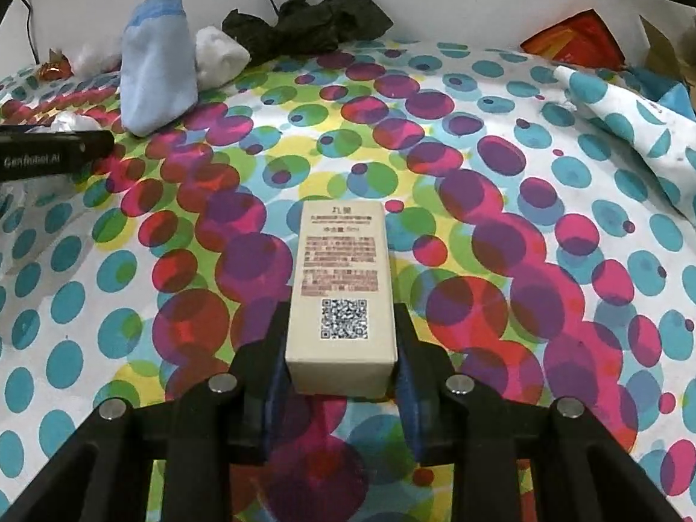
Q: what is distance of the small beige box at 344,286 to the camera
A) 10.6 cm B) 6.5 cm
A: A
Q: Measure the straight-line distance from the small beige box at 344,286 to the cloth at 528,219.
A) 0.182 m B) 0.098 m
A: B
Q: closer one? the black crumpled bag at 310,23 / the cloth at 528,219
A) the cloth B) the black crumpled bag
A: A
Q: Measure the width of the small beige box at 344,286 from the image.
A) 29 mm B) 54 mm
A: A
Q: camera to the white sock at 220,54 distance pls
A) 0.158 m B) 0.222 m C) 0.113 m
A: B
